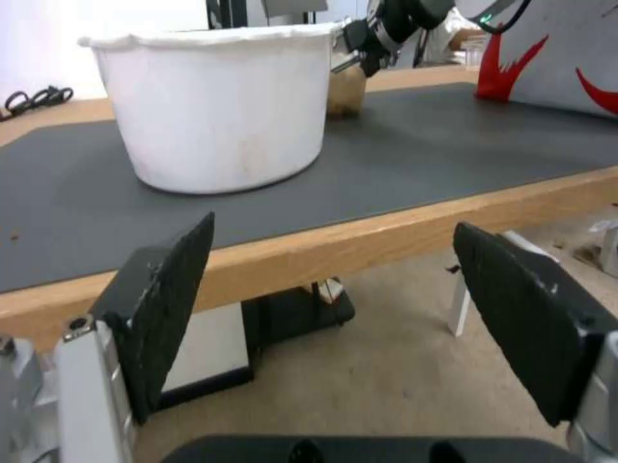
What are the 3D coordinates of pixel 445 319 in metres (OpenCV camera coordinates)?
(0.569, 0.266, 1.282)

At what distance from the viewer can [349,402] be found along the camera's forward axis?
1.03 m

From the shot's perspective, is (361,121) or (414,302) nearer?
(361,121)

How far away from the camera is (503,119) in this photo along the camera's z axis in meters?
0.42

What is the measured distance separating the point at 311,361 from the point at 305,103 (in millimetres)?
986

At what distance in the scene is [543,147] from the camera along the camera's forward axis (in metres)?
0.33

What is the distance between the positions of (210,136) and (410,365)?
1069 mm

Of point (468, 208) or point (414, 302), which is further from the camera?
point (414, 302)

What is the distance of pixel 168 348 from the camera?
97 mm

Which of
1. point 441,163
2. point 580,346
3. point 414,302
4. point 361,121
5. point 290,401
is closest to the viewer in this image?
point 580,346

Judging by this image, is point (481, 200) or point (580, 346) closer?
point (580, 346)

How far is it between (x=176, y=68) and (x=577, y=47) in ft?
1.51

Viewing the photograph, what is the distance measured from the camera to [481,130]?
0.39 meters

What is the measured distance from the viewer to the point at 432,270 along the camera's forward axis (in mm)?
1537

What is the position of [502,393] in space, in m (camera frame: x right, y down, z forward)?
(0.645, 0.397, 1.020)

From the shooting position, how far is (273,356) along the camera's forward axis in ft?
3.86

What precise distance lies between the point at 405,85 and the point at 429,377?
77.2cm

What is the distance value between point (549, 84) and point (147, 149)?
0.50m

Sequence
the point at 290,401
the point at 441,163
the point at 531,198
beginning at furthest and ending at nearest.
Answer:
the point at 290,401 > the point at 441,163 > the point at 531,198

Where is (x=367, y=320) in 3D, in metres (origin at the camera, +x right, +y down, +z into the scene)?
(0.253, 0.272, 1.297)

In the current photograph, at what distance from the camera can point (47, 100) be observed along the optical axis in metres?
0.64

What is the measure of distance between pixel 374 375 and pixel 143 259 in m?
1.10

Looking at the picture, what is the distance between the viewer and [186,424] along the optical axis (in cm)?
99.7
